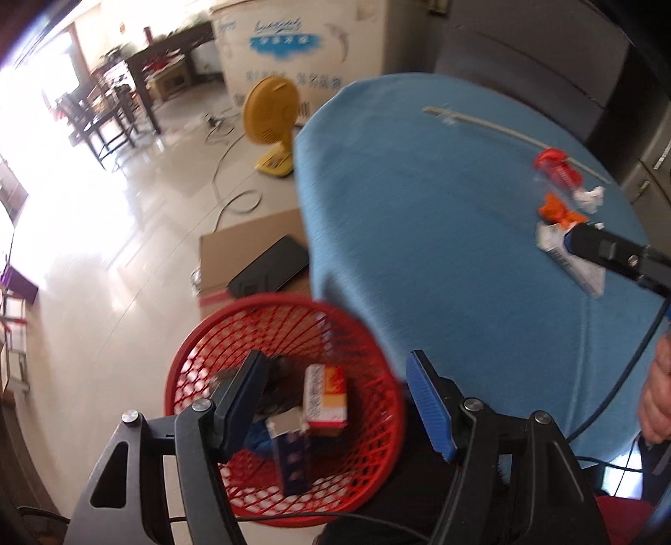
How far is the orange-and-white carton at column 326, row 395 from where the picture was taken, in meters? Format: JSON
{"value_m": 0.24}

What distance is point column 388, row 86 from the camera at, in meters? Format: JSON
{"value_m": 0.38}

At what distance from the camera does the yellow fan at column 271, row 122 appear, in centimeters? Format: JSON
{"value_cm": 90}

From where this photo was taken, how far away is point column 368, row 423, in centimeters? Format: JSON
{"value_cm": 24}

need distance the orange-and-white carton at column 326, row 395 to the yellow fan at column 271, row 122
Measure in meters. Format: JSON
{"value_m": 1.07}

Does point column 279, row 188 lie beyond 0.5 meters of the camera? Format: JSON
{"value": true}

